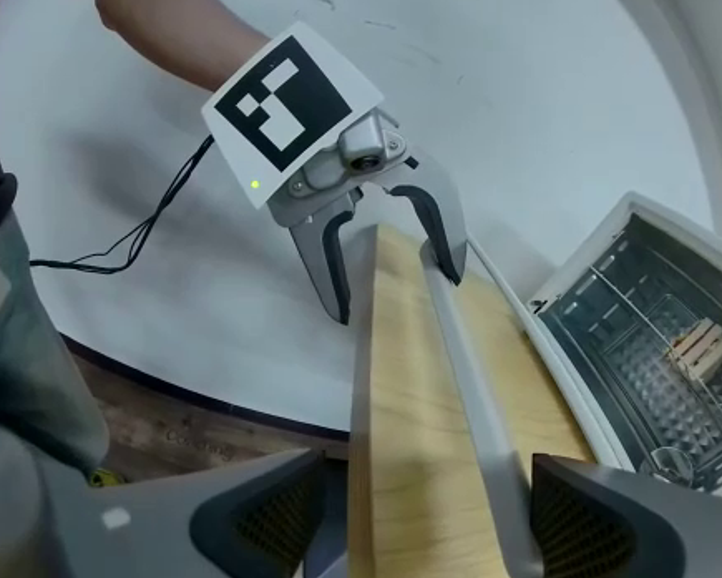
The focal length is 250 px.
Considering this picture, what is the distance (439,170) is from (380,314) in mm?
121

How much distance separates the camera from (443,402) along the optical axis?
155 mm

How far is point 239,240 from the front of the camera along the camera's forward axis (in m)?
0.457

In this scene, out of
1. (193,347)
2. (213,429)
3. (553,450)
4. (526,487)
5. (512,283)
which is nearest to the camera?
(526,487)

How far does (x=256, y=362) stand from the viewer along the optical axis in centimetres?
61.9

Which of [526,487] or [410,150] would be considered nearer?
[526,487]

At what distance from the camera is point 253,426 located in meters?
0.735

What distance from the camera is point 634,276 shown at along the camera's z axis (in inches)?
10.51

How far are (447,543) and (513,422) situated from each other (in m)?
0.126

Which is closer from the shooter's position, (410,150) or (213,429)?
(410,150)

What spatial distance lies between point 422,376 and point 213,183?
0.445 meters

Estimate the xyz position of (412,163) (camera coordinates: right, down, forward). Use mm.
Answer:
(33, -90, 172)

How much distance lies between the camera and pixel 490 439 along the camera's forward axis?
7.7cm

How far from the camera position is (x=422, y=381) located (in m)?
0.165

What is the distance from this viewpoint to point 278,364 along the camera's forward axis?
0.617 metres

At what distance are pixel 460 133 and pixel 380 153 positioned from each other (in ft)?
0.969

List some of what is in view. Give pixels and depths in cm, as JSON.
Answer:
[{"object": "handle", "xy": [473, 399], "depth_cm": 9.1}]

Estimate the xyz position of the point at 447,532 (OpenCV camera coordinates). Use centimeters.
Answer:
(3.5, 11.7, 8.2)
